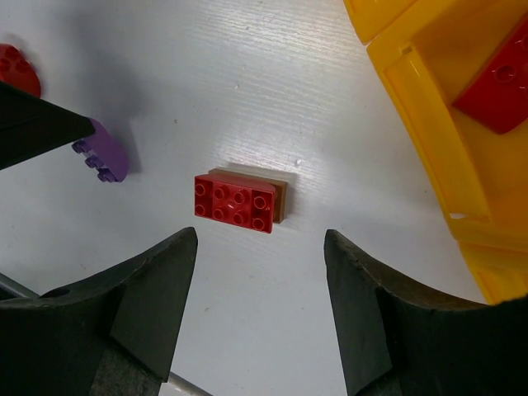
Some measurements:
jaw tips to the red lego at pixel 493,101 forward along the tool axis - 6 cm
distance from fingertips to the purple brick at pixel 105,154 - 19 cm
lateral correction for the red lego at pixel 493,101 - right
